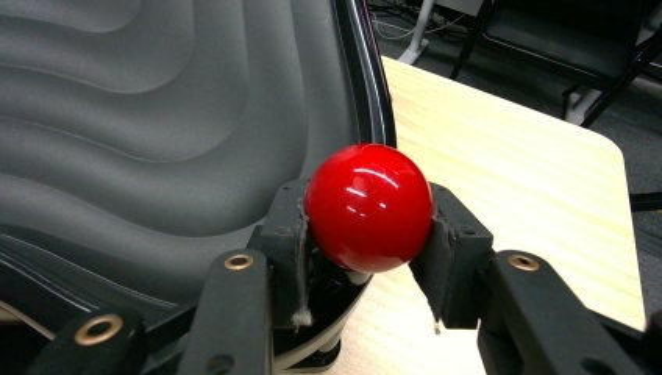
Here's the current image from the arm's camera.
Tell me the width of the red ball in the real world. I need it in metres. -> The real-world width of the red ball is close to 0.032 m.
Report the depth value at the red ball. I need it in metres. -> The distance from the camera to the red ball is 0.082 m.
